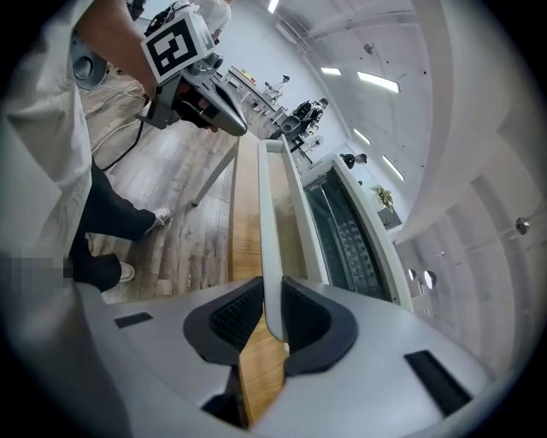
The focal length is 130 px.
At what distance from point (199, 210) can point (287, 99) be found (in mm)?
5565

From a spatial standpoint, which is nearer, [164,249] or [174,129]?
[164,249]

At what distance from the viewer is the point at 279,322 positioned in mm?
96

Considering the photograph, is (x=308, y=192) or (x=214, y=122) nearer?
(x=214, y=122)

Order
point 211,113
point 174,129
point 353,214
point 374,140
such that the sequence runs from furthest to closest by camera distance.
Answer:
point 374,140
point 174,129
point 353,214
point 211,113

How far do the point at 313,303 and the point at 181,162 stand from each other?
1.466m

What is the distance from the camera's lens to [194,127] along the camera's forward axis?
1.364 m

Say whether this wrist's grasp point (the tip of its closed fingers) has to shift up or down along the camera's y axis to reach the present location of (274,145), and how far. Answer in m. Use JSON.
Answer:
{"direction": "up", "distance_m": 0.173}

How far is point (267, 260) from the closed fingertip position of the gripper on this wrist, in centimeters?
1.4

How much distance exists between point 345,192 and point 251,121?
3.907 m

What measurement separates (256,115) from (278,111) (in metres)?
1.178

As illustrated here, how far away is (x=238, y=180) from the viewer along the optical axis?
15.11 inches

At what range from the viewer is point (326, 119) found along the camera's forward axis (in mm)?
4663

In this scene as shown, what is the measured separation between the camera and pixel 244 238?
0.307m

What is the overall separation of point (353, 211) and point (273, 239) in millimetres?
206

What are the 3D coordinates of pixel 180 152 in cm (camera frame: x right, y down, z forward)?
(-96.3, -65.1, 108.0)

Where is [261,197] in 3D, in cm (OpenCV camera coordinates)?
(-1.3, -2.0, 13.5)

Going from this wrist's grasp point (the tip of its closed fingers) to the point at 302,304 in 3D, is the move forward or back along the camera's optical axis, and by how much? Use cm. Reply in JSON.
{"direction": "back", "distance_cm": 2.8}

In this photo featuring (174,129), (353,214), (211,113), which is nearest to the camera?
(211,113)

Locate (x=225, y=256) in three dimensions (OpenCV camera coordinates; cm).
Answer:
(-41.4, 34.0, 102.2)

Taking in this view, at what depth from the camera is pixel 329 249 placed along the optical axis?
0.829 feet

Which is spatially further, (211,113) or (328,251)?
(328,251)

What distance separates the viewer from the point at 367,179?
14.228 ft

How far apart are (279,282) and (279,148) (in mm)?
203

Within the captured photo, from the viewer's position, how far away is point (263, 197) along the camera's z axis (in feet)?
0.445

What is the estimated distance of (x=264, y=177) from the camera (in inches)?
5.79

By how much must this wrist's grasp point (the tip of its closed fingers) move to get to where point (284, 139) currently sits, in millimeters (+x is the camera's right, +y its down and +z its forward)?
(24, -187, 101)
